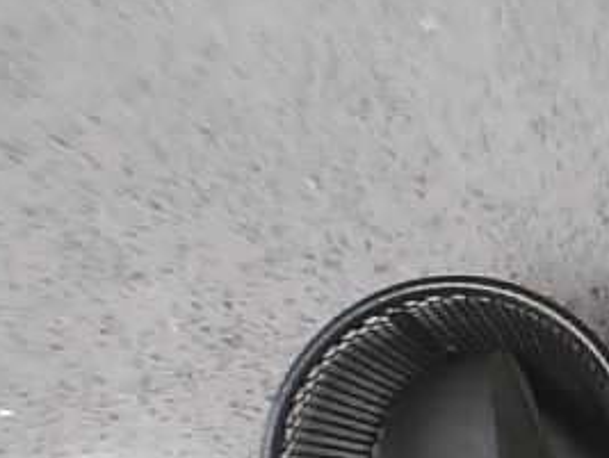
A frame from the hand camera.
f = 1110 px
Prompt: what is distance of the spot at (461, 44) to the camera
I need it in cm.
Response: 36.8

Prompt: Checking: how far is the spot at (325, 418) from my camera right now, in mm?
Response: 278

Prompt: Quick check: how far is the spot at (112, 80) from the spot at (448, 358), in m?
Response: 0.168

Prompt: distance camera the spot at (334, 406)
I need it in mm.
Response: 278

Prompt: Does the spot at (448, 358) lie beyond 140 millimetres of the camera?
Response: yes

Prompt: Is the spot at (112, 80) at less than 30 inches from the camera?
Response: yes

